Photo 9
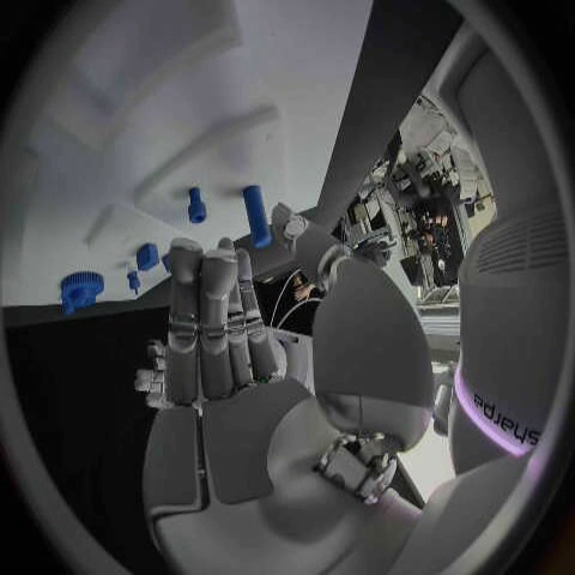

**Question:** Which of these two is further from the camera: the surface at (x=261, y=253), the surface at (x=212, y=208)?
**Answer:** surface at (x=261, y=253)

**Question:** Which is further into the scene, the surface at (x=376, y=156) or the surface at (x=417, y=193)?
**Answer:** surface at (x=417, y=193)

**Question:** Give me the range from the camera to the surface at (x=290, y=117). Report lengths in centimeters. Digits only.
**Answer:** 8.1

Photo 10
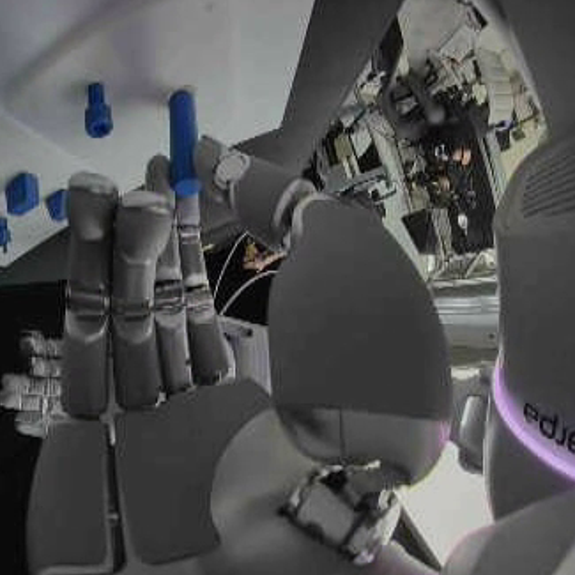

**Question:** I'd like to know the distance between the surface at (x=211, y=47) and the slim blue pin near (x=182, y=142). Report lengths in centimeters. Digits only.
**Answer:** 4.4

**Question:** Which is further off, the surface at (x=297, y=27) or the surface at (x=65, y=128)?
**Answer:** surface at (x=297, y=27)

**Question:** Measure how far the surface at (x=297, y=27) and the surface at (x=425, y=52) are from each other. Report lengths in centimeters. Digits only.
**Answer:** 243.4

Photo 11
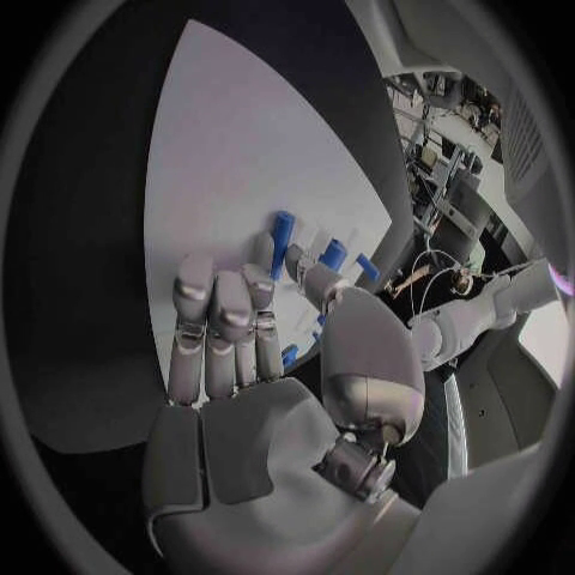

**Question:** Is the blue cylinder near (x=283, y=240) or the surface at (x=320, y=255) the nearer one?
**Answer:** blue cylinder near (x=283, y=240)

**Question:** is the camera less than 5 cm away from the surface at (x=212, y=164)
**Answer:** No.

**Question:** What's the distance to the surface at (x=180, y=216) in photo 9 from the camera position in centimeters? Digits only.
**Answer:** 12.1

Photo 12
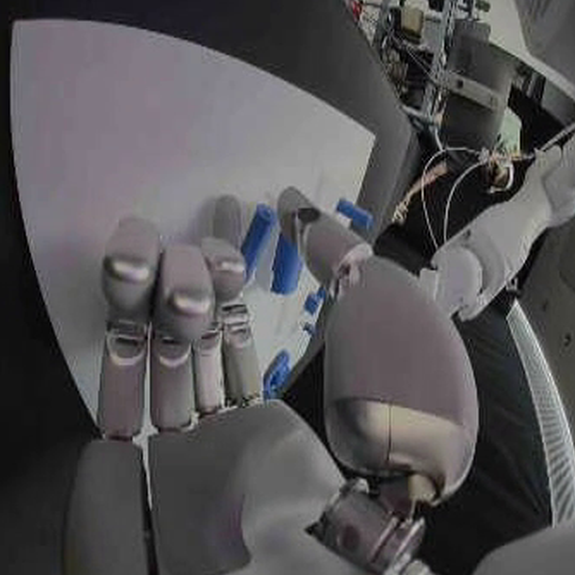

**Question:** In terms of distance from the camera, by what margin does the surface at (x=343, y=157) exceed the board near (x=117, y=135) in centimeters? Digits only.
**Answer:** 17.5

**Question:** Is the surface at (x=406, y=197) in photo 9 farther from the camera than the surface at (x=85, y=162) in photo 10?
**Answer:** Yes.

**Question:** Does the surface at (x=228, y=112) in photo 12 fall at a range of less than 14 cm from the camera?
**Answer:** Yes.

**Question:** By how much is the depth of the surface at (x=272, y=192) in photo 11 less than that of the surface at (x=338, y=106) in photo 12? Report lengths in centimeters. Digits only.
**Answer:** 8.4

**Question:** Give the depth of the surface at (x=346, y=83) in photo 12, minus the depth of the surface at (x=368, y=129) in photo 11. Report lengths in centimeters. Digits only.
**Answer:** 7.1

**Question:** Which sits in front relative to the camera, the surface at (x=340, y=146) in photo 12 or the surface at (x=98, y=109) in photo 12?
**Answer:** surface at (x=98, y=109) in photo 12

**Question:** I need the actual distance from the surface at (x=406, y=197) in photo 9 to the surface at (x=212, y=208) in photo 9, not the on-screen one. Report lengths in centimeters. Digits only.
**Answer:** 242.2

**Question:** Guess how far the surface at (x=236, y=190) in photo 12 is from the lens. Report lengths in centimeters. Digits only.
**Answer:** 13.8

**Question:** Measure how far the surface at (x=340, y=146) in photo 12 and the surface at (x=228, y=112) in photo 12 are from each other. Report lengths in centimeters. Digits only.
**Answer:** 15.6

